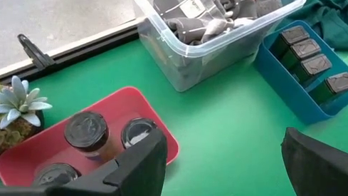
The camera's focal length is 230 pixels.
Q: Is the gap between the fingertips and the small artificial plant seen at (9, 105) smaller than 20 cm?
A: No.
